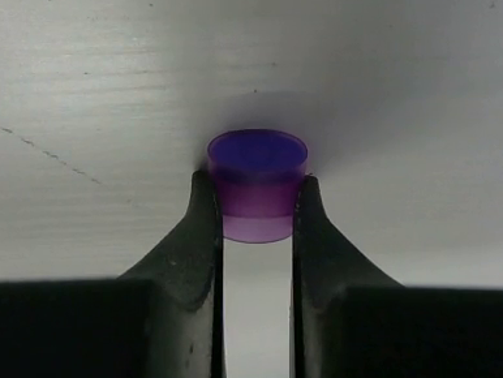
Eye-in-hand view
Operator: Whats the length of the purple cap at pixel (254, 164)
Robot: 0.03 m
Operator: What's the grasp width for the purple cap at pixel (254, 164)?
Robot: 0.02 m
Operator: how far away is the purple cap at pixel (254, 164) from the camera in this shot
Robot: 0.13 m
